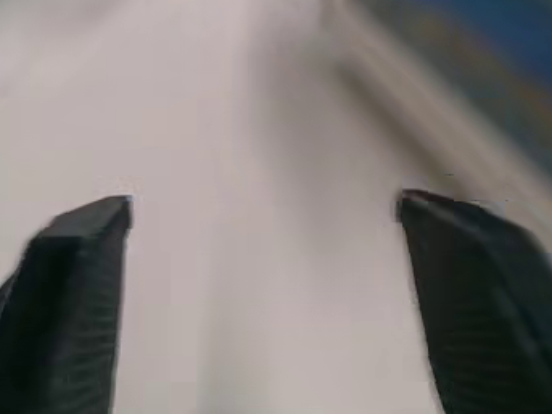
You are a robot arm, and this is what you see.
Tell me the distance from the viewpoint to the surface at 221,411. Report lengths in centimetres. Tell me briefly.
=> I'd say 19.1 centimetres.
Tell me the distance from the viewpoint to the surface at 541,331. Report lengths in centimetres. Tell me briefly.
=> I'd say 6.3 centimetres.
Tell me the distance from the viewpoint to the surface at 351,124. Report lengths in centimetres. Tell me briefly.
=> I'd say 33.5 centimetres.
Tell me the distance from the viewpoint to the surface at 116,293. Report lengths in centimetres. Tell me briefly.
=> I'd say 8.4 centimetres.
